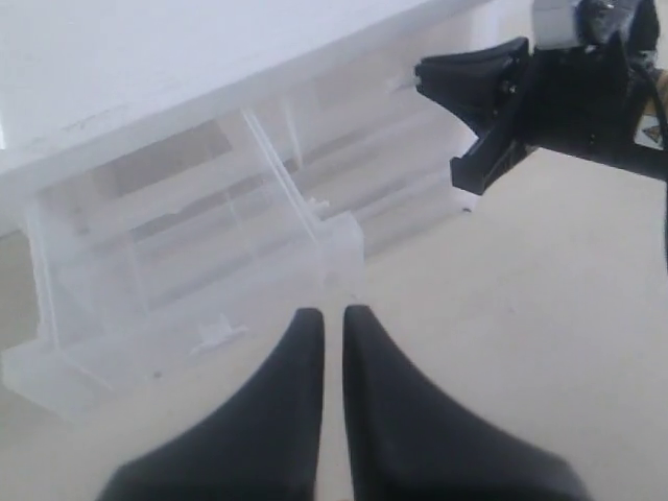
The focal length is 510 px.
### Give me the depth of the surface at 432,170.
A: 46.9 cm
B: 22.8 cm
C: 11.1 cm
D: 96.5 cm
A

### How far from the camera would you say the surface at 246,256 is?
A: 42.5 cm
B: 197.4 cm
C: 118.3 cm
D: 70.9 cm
A

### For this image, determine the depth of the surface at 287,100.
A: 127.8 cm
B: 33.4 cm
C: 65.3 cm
B

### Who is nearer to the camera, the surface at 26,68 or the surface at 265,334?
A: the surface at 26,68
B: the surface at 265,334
A

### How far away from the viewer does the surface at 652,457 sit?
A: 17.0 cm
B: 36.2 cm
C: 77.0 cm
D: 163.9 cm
B

